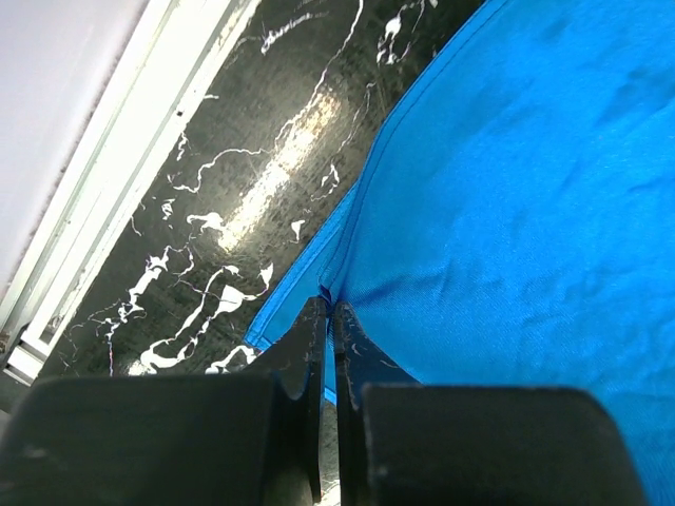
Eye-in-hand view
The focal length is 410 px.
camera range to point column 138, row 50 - 8in
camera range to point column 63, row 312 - 11in
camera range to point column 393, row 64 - 7in
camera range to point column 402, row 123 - 7in
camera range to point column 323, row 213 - 8in
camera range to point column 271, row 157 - 8in
